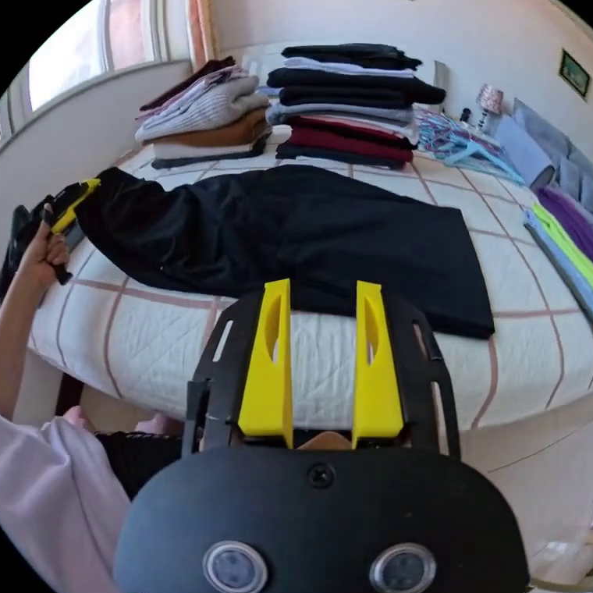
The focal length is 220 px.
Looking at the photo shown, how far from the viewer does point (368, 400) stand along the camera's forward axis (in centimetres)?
6.2

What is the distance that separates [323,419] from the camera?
8.62 inches

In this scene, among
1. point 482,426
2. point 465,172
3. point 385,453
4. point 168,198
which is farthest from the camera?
point 465,172

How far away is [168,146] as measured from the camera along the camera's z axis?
1.652 feet

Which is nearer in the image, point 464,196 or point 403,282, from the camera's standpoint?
point 403,282

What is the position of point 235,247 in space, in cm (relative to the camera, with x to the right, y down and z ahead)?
(-8.5, -6.8, 29.6)

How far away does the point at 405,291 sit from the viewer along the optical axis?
255mm

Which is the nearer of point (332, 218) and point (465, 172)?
point (332, 218)

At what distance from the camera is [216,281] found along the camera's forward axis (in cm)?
27.7

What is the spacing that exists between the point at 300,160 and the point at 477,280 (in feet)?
1.604

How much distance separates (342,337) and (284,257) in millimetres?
130

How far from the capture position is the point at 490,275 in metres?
0.272

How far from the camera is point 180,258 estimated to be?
0.290 meters

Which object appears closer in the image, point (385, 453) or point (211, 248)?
point (385, 453)

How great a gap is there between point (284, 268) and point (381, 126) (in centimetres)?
40.9

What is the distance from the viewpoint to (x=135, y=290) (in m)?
0.292

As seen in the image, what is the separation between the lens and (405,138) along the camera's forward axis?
1.269 feet

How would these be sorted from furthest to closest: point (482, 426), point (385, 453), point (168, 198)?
point (168, 198)
point (482, 426)
point (385, 453)

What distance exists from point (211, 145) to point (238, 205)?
344 mm

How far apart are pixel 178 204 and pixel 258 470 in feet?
1.370

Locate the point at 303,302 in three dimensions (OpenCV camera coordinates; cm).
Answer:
(0.9, 0.7, 25.8)

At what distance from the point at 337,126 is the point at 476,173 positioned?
1.692 ft

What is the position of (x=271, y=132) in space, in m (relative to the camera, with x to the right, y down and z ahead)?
(-0.104, -0.567, 0.644)
